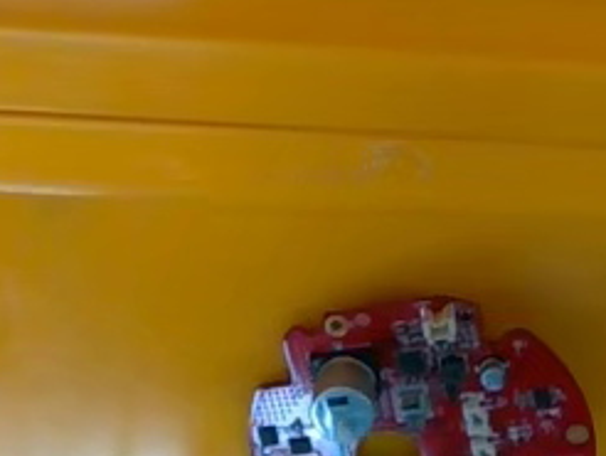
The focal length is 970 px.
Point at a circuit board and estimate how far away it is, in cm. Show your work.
Location: (501, 442)
Edge pixels: (249, 433), (594, 453)
Span in the image = sqrt((594 - 249)**2 + (453 - 433)**2) = 346 px
Actual span ~ 9.2 cm
Depth = focal length * actual span / span in the image = 970 * 9.2 / 346 = 25.8 cm
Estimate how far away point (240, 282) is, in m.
0.251
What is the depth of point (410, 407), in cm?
25.2
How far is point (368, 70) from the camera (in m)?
0.171
